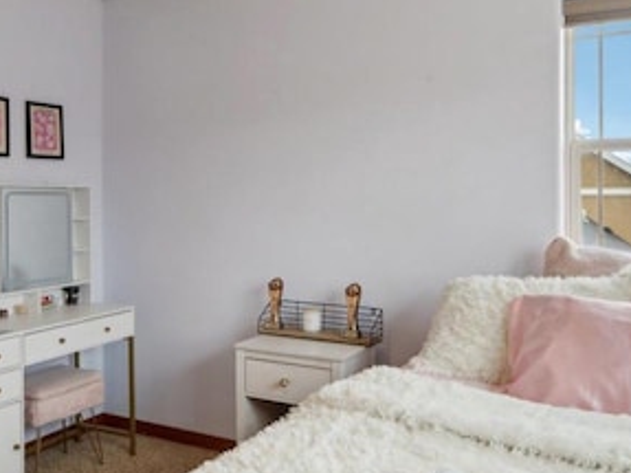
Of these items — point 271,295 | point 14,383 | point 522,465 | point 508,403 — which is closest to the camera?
point 522,465

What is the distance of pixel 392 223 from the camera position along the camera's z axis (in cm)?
304

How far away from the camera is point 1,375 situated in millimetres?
2614

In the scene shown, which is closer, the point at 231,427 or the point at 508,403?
the point at 508,403

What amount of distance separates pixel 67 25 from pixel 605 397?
10.3ft

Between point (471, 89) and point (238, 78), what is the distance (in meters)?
1.19

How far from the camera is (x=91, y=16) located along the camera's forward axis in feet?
12.0

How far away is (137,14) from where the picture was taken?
3.61 metres

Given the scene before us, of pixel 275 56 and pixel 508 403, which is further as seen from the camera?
pixel 275 56

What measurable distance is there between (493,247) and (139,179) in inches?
76.8

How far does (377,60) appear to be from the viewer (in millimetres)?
3036

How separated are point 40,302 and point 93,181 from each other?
0.78 meters

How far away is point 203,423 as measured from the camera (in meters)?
3.50

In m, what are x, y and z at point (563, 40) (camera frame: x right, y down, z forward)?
(1.01, -0.81, 2.76)

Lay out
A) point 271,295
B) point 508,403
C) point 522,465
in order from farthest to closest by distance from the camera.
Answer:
point 271,295 → point 508,403 → point 522,465

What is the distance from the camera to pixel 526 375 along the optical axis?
2006mm

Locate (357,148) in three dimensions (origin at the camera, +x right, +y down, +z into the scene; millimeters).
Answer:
(188, -414, 3103)

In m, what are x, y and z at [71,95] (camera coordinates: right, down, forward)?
(-1.35, -0.78, 3.55)

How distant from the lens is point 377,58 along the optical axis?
3.04 m

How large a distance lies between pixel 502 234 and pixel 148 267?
1.90m

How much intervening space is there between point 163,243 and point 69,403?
100 cm

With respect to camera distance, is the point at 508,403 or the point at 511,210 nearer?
the point at 508,403

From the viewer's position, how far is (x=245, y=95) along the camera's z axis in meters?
3.36
